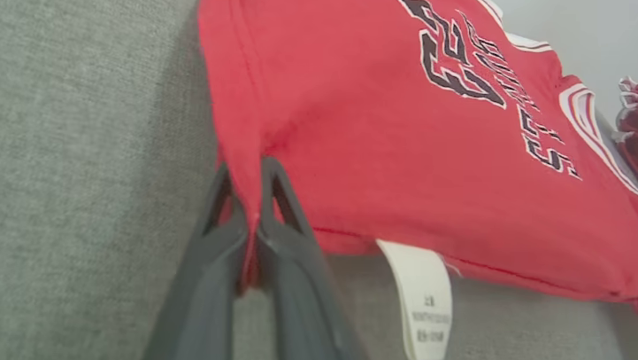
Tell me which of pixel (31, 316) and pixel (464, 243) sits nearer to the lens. pixel (31, 316)
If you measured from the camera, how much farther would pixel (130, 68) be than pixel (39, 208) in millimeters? 32
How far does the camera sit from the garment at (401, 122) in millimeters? 205
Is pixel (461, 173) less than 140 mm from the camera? Nope
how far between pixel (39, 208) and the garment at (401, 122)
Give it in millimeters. 154
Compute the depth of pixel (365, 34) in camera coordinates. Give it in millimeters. 219
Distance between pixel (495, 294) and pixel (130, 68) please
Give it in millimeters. 181
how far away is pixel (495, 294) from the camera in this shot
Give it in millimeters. 213
